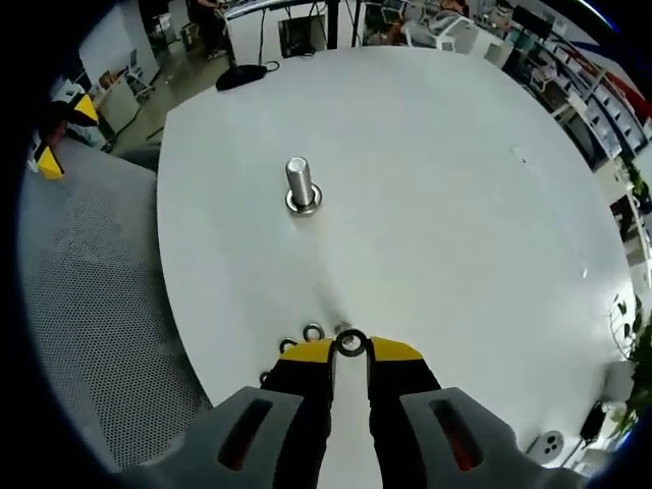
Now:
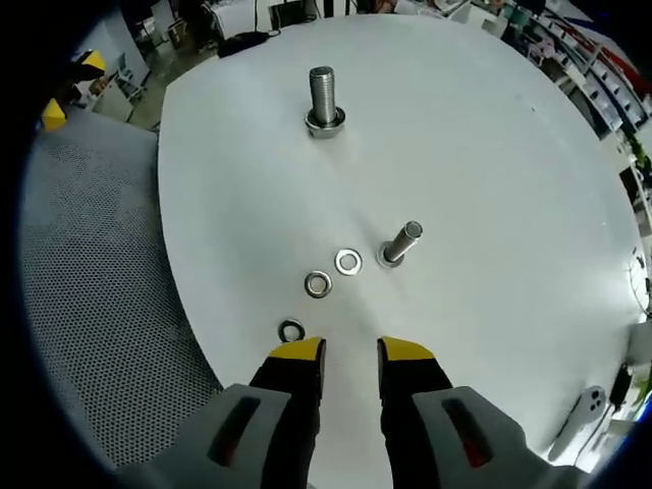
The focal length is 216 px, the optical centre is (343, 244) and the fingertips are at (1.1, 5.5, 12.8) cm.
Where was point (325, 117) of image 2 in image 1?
[303, 201]
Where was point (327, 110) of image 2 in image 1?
[305, 195]
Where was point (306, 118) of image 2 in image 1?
[286, 197]
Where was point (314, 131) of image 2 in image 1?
[293, 211]
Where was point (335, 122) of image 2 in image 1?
[313, 205]
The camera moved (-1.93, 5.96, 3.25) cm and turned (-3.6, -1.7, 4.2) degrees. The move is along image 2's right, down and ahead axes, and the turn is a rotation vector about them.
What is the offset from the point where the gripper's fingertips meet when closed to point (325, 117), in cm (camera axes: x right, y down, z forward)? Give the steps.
Same point in image 1: (303, 201)
Lens distortion: too large to triangulate
Estimated depth ≈ 16.4 cm
Right of the camera ≈ -1.5 cm
Down from the camera ≈ -11.0 cm
Offset = (right, down, depth) − fingertips = (-1.5, -11.0, 16.4) − (1.1, 5.5, 12.8) = (-2.6, -16.5, 3.6) cm
Between the fingers? no
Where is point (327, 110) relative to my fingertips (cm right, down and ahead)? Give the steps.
Same point in image 1: (305, 195)
Lens distortion: too large to triangulate
Estimated depth ≈ 15.7 cm
Right of the camera ≈ -1.3 cm
Down from the camera ≈ -11.3 cm
Offset = (right, down, depth) − fingertips = (-1.3, -11.3, 15.7) − (1.1, 5.5, 12.8) = (-2.4, -16.8, 2.9) cm
Between the fingers? no
